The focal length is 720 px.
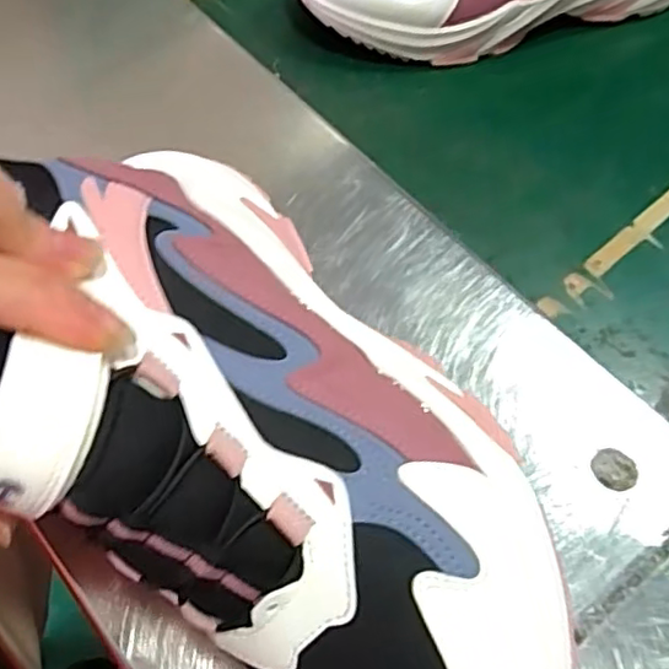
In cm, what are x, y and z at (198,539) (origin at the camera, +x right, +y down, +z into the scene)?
(-3.7, 5.6, 19.0)

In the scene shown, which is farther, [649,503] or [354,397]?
[649,503]

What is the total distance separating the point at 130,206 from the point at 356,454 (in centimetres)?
11.0

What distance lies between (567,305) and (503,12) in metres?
0.189

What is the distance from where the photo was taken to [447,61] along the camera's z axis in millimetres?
467

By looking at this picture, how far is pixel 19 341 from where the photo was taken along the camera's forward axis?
170mm

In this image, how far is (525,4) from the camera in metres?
0.455

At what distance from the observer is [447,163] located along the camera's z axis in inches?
17.02

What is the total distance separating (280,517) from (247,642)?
0.146 ft

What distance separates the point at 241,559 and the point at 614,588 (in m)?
0.168

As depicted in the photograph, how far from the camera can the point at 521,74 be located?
481mm

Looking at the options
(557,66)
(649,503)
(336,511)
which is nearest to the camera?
(336,511)

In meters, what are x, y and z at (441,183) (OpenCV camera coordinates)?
(0.058, -0.084, 0.425)

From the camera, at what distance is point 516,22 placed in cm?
46.2

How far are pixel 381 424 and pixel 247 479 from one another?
0.045m

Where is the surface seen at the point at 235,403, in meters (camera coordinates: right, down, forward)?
(-0.029, 0.020, 0.205)

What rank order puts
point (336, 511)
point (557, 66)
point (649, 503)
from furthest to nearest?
point (557, 66), point (649, 503), point (336, 511)

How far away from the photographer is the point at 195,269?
0.751ft

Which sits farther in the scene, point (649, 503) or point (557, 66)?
point (557, 66)

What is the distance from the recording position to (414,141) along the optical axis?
1.441 ft

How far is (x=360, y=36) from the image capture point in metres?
0.451

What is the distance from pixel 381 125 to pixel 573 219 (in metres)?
0.124
